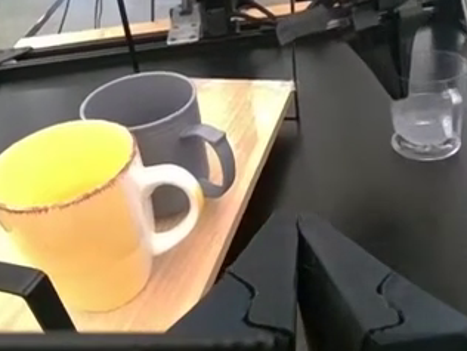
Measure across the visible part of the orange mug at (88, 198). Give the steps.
Actual size ≈ 11.0 cm
Edge pixels: (26, 137), (152, 262)
Size in pixels = √((152 − 26)² + (262 − 137)²) = 177 px
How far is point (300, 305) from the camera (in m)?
0.091
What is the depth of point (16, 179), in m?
0.278
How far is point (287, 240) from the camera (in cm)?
8.7
